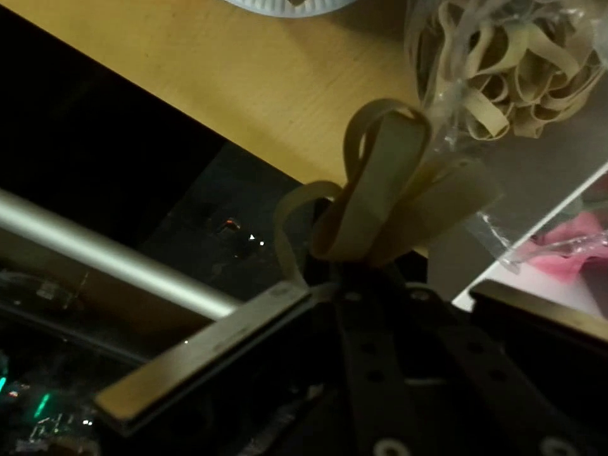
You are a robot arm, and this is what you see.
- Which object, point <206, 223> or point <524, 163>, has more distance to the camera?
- point <206, 223>
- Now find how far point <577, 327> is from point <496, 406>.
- 0.043 metres
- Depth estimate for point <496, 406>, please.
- 0.081 metres
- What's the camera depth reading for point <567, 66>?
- 0.266 metres
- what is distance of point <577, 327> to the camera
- 0.110 metres
